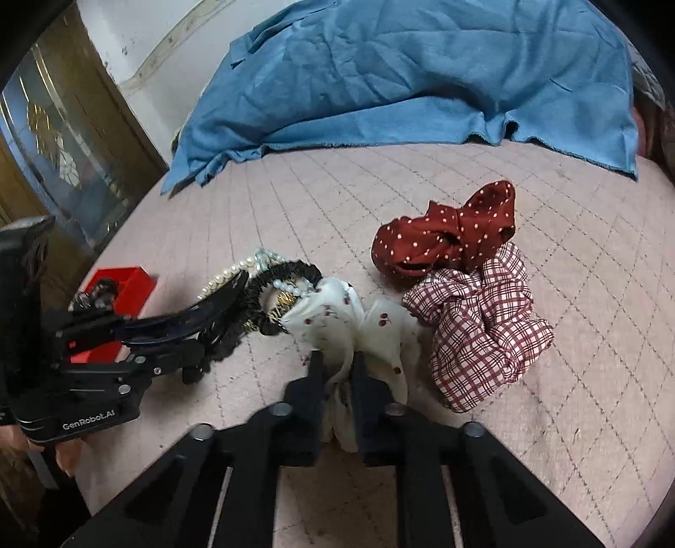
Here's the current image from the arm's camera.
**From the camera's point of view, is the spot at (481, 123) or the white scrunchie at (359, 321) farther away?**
spot at (481, 123)

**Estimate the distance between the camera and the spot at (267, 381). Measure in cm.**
15.5

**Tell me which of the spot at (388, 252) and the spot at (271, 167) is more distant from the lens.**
spot at (271, 167)

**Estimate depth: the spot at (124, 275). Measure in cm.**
29.4

